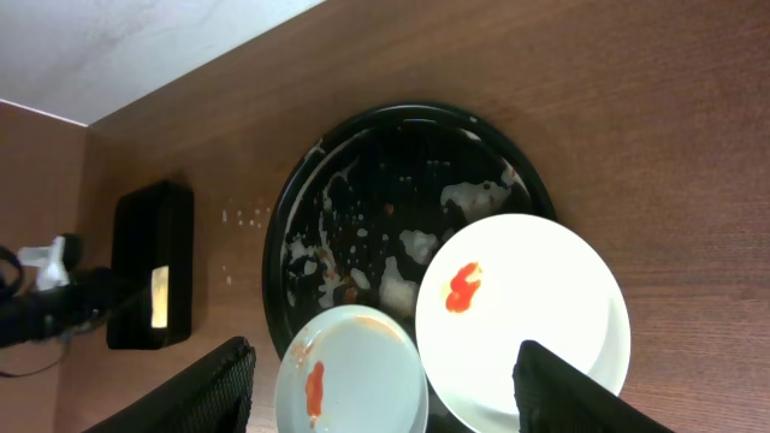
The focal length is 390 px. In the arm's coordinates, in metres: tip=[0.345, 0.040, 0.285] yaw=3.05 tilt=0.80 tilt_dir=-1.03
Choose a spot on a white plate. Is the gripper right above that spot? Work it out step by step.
White plate: pixel (546, 301)
Spot straight below the gripper: (554, 310)
Error right in the picture ≈ -0.006 m
Error up in the picture ≈ 0.008 m
Picture right, in the arm's axes = (cos(yaw), sin(yaw)) = (cos(3.05), sin(3.05)) = (-0.996, 0.091)
Picture up, in the arm's axes = (-sin(yaw), cos(yaw)) = (-0.091, -0.996)
Move = error right × picture right + error up × picture up = -0.006 × (-0.996, 0.091) + 0.008 × (-0.091, -0.996) = (0.005, -0.009) m
Target = tip + move = (0.345, 0.040) + (0.005, -0.009) = (0.350, 0.031) m
Distance to move = √(0.005² + (-0.009)²) = 0.010 m
Lined up (within 0.02 m)? 0.010 < 0.02, so yes
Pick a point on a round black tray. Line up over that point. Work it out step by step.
Round black tray: pixel (367, 182)
Spot straight below the gripper: (554, 310)
Error right in the picture ≈ -0.199 m
Error up in the picture ≈ 0.143 m
Picture right, in the arm's axes = (cos(yaw), sin(yaw)) = (cos(3.05), sin(3.05)) = (-0.996, 0.091)
Picture up, in the arm's axes = (-sin(yaw), cos(yaw)) = (-0.091, -0.996)
Move = error right × picture right + error up × picture up = -0.199 × (-0.996, 0.091) + 0.143 × (-0.091, -0.996) = (0.185, -0.161) m
Target = tip + move = (0.345, 0.040) + (0.185, -0.161) = (0.530, -0.121) m
Distance to move = √(0.185² + (-0.161)²) = 0.245 m
Lined up before moving (within 0.02 m)? 0.245 ≥ 0.02, so no
